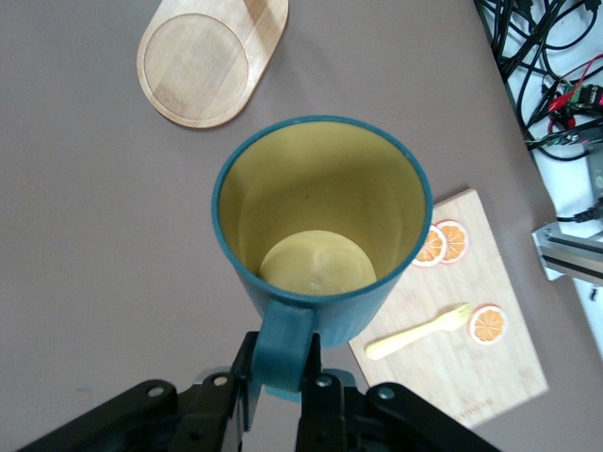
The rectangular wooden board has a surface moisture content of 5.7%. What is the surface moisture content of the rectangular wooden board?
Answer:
The rectangular wooden board's surface moisture content is 5.7%.
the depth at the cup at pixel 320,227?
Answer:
22.7 cm
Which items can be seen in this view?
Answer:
Mug, gripper, wooden boards, fork, citrus slices, cables
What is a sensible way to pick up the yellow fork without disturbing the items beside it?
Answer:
Grip its handle and lift straight up.
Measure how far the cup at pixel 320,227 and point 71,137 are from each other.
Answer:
37.4 cm
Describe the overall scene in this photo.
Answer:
A black gripper holds a blue mug with a yellow inside by its handle, above a grey-brown surface. Wooden boards lie on the surface, one of them holding a yellow fork and orange citrus slices. Black cables and electronics are visible at the upper right.
